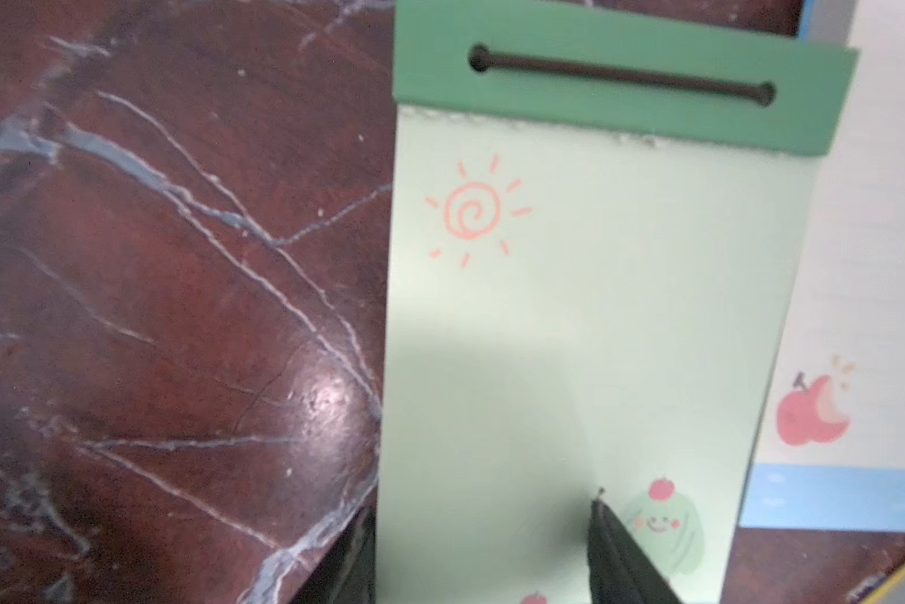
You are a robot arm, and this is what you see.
Input: Compared to the dark green header, is the apple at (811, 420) more to the left or to the right in this photo?
Output: right
Input: Which way in the image should the gripper move, vertically, to back off from the dark green header? Reply with up or down.
Output: down
Input: In this image, would the small red sun doodle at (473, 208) be right or left of the apple?
Output: left
Input: Relative to where the apple is in the frame, is the dark green header up or down?
Output: up
Input: The small red sun doodle remains still. In the picture, must the dark green header travel down or up to get to it?
Output: down
